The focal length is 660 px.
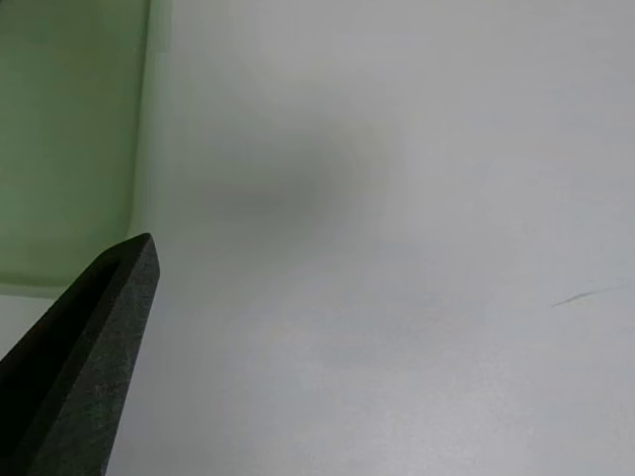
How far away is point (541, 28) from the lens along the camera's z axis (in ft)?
1.004

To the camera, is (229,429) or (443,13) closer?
(229,429)

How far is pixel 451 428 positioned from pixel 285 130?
0.152 metres

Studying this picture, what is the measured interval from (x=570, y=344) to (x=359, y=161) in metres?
0.128

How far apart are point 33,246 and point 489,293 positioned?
0.199 m

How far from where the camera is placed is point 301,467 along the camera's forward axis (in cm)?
28.3

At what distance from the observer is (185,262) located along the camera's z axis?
0.288m

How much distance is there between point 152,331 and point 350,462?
10.4cm

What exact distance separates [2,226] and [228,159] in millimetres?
99

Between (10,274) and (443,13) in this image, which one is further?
(443,13)

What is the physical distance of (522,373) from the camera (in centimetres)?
29.1

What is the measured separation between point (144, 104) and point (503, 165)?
0.161 meters

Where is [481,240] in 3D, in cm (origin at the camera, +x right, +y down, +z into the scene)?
(7.5, 0.1, 29.6)

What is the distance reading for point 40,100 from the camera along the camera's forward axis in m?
0.290

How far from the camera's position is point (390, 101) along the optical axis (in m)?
0.299

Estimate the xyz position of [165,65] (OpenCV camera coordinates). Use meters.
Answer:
(-0.066, -0.075, 0.295)

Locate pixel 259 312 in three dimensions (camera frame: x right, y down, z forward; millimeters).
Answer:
(-25, 33, 288)

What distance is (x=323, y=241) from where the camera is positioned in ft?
0.958

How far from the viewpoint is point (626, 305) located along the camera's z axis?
296mm

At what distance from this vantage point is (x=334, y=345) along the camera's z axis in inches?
11.35
